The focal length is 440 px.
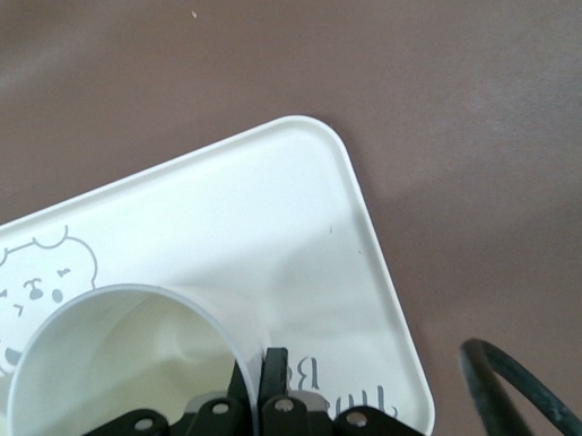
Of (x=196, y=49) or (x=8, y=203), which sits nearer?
(x=196, y=49)

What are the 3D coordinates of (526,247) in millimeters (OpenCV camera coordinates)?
(142, 18, 263)

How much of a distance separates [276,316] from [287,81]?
151 millimetres

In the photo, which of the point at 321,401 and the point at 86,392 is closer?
the point at 321,401

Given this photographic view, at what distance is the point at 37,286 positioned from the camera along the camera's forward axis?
1.002 ft

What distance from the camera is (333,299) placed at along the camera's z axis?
278mm

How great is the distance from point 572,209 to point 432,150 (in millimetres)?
89

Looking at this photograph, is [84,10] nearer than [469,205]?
No

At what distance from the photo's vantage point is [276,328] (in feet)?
0.929

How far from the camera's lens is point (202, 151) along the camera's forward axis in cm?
27.8

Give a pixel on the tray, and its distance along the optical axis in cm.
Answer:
[300,221], 27.8 cm

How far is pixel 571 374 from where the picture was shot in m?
0.262

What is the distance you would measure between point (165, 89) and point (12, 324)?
0.653 feet

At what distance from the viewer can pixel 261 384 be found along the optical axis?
14.0 centimetres

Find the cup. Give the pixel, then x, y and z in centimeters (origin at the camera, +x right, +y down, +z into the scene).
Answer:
(124,374), at (-6.9, 6.5, 18.2)

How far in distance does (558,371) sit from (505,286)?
5.9cm

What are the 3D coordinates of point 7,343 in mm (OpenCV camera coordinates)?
(-203, 90, 311)

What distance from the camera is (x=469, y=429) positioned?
27.1cm

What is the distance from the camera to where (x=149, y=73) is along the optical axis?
29.0 centimetres
